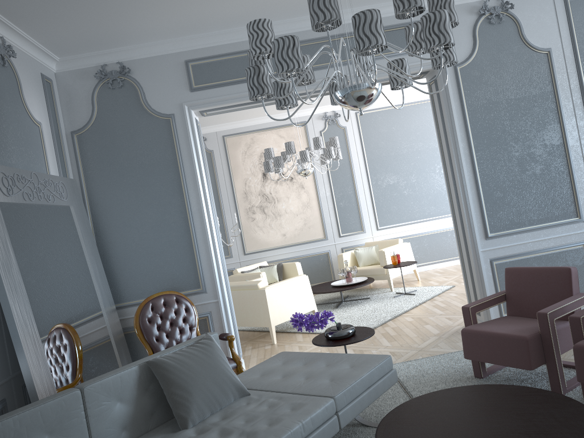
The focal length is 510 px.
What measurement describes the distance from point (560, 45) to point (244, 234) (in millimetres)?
4876

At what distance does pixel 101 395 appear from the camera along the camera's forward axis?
85.9 inches

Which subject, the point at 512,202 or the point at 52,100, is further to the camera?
the point at 512,202

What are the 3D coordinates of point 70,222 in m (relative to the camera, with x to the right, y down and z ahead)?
(-1.56, 0.09, 3.57)

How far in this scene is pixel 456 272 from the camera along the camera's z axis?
7083mm

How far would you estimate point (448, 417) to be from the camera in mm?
2196

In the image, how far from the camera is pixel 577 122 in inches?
163

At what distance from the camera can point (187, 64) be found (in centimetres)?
401

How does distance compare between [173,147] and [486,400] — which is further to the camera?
[173,147]

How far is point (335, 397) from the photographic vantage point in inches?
92.0

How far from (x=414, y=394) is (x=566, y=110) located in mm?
2661

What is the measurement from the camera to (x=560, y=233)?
162 inches

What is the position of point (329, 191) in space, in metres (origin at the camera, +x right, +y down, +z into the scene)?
(0.57, -0.28, 7.71)

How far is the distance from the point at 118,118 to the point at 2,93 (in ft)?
3.27

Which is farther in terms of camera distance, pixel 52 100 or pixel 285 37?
pixel 52 100

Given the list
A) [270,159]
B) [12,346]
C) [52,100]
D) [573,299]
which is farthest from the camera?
[270,159]

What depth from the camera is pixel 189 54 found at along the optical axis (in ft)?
13.2

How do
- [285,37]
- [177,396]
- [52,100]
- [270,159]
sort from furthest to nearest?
[270,159], [52,100], [177,396], [285,37]

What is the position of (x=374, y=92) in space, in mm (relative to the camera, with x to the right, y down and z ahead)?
(376, -535, 2290)

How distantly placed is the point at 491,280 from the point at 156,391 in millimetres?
2837

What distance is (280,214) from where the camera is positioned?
25.2 ft

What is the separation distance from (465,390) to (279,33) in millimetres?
2948

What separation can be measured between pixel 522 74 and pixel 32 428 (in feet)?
13.4
